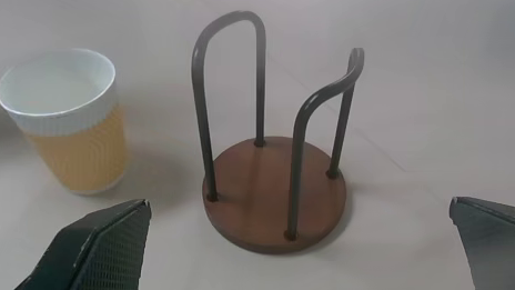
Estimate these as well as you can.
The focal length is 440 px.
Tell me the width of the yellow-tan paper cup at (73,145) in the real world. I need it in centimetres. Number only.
6.3
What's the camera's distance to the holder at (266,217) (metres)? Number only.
0.302
